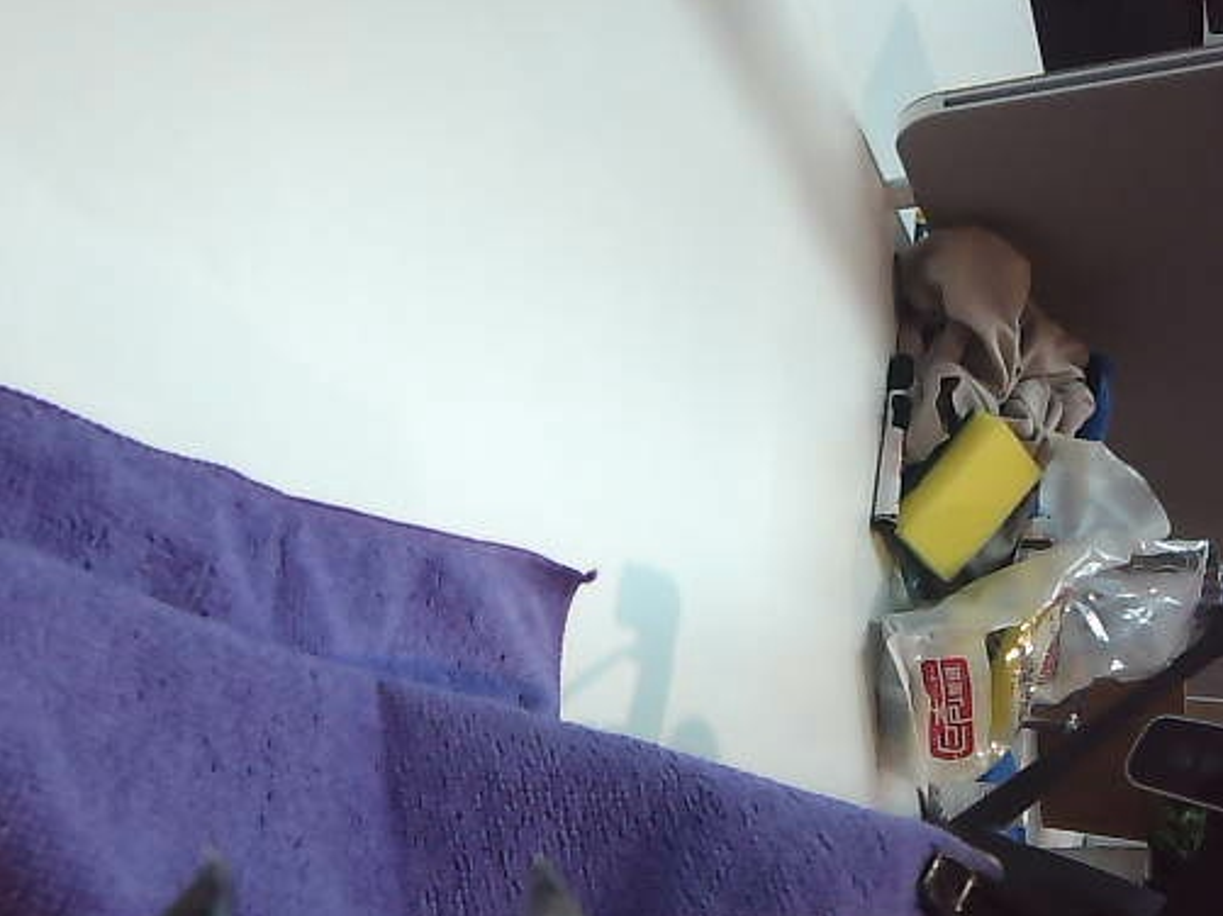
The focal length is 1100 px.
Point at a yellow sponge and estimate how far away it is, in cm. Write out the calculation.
Pixel: (983, 478)
Edges: (914, 552), (1014, 439)
Apparent span = √((1014 − 914)² + (552 − 439)²) = 151 px
Real span ≈ 10.4 cm
Distance = focal length × real span / apparent span = 1100 × 10.4 / 151 = 75.8 cm
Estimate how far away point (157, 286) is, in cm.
23.4
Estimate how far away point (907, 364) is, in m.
0.818
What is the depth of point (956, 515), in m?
0.772
